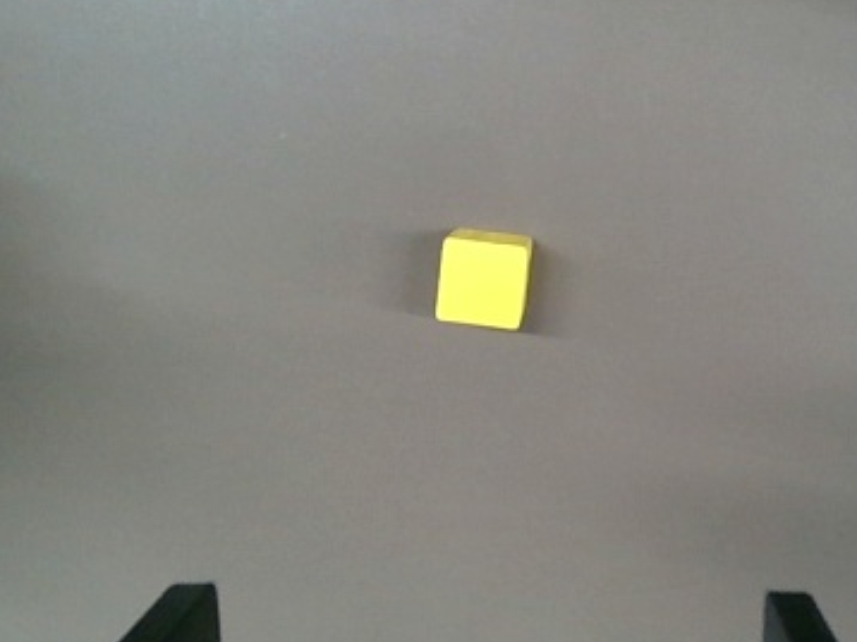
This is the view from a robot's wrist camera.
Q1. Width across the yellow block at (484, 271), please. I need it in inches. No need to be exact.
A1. roughly 2 in

